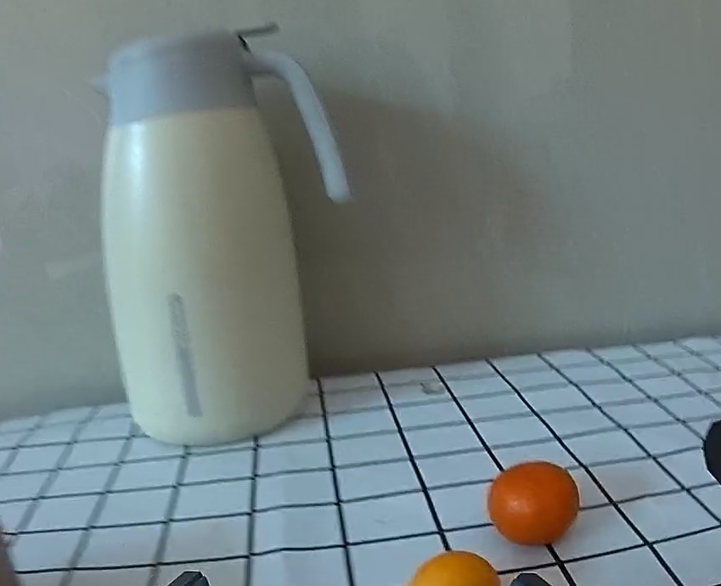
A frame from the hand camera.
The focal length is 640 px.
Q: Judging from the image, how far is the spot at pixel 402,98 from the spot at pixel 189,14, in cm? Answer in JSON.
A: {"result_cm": 19.0}
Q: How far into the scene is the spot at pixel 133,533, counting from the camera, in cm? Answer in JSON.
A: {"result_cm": 31.2}
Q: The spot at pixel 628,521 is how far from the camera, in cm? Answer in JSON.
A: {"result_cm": 28.8}
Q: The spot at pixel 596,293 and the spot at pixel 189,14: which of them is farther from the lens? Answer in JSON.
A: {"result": "spot at pixel 596,293"}
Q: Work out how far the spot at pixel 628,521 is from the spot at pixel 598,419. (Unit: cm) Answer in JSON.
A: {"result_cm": 12.5}
